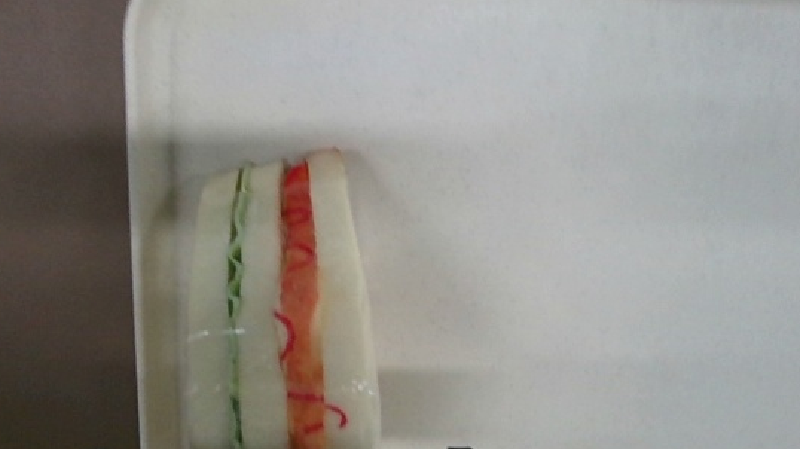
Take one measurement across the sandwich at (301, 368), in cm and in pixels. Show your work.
Real size ≈ 5.1 cm
Opposite edges: (182, 368), (375, 368)
Size in the image = 375 − 182 = 193 px
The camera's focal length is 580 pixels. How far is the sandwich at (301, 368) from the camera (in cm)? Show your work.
Depth = focal length × real size / size in the image = 580 × 5.1 / 193 = 15.3 cm
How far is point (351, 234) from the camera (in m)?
0.167
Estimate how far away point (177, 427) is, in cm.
22.5
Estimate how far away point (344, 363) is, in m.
0.147
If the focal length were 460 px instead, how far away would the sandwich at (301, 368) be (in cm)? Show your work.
Depth = focal length × real size / size in the image = 460 × 5.1 / 193 = 12.2 cm
